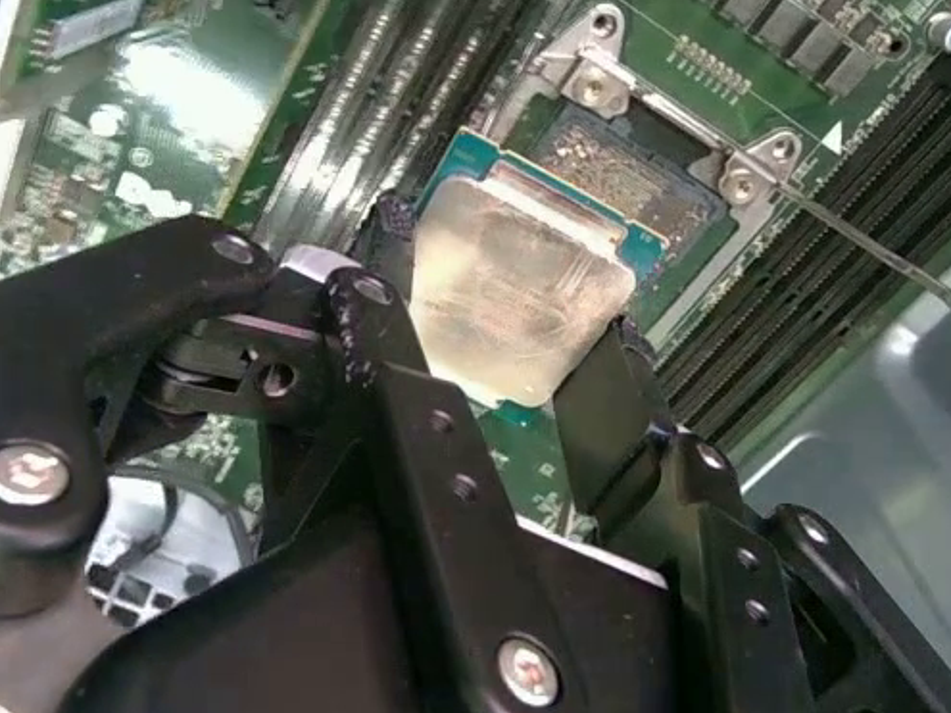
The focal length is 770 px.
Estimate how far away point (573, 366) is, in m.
0.153
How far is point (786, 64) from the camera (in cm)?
18.0
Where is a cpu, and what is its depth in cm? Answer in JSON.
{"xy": [515, 281], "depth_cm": 14.3}
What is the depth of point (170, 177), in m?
0.199
